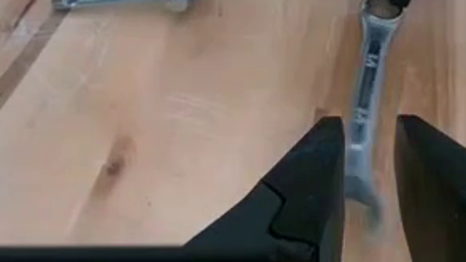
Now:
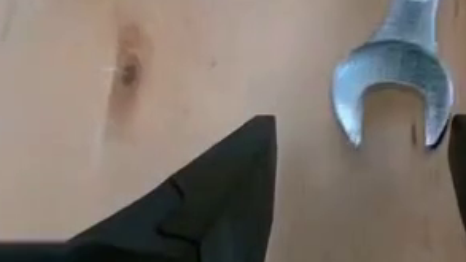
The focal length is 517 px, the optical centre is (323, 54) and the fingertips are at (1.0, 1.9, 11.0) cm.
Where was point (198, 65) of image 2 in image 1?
[167, 174]
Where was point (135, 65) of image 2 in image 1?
[121, 164]
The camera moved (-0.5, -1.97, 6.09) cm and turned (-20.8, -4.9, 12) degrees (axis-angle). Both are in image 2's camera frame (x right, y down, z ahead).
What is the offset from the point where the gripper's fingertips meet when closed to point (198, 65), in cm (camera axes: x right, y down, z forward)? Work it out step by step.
In image 1: (167, 174)
Lens distortion: small
With the camera's turn undone = (167, 174) rotated by (20.8, 4.9, -12) degrees = (225, 9)
Shift in y = 9 - 65 = -56 px
Pixels from centre = 9 - 54 = -45 px
Depth = (focal length * move down - pixels from centre * move ahead) / shift = (517 * (-1.97) - (-45) * 6.09) / (-56) = (-1018.49 - (-274.05)) / (-56) = -744.44 / (-56) = 13.3 cm
Right of the camera = (x - centre x) * depth / focal length = (198 - 323) * 13.3 / 517 = -3.2 cm
Down from the camera = (y - centre y) * depth / focal length = (65 - 54) * 13.3 / 517 = 0.3 cm
Offset = (right, down, depth) - fingertips = (-3.2, 0.3, 13.3) - (1.0, 1.9, 11.0) = (-4.2, -1.6, 2.3) cm
Would the fingertips close on that exact spot? no
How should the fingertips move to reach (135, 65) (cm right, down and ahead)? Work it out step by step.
In image 1: (121, 164)
Lens distortion: small
With the camera's turn undone = (121, 164) rotated by (20.8, 4.9, -12) degrees = (181, 8)
Shift in y = 8 - 65 = -57 px
Pixels from centre = 8 - 54 = -46 px
Depth = (focal length * move down - pixels from centre * move ahead) / shift = (517 * (-1.97) - (-46) * 6.09) / (-57) = (-1018.49 - (-280.14)) / (-57) = -738.35 / (-57) = 13.0 cm
Right of the camera = (x - centre x) * depth / focal length = (135 - 323) * 13.0 / 517 = -4.7 cm
Down from the camera = (y - centre y) * depth / focal length = (65 - 54) * 13.0 / 517 = 0.3 cm
Offset = (right, down, depth) - fingertips = (-4.7, 0.3, 13.0) - (1.0, 1.9, 11.0) = (-5.7, -1.6, 2.0) cm
Would the fingertips close on that exact spot? no
